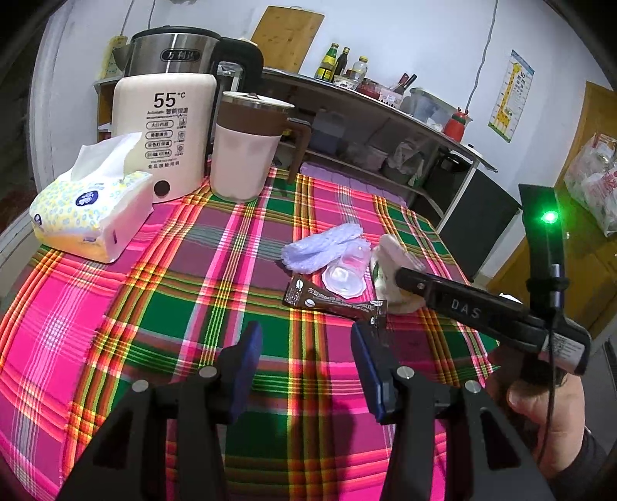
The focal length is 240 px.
Prompt: The spot at pixel x=304, y=135 is how far from the camera?
Response: 26.8 cm.

Prompt: Measured from the camera, is the spot at pixel x=367, y=440 farther than the spot at pixel x=479, y=188? (Y/N)
Response: N.

Prompt: Which is at less depth: the spot at pixel x=142, y=390 or the spot at pixel x=109, y=216?
Response: The spot at pixel x=142, y=390.

Prompt: I need to know which is nearer the camera, the spot at pixel x=329, y=139 or the spot at pixel x=150, y=334.
Response: The spot at pixel x=150, y=334.

Prompt: What distance is there between the spot at pixel x=109, y=216 and the spot at pixel x=329, y=139?
Response: 106.7 cm.

Prompt: How far is the spot at pixel x=479, y=188 away from the spot at pixel x=150, y=334?
Response: 151.9 cm.

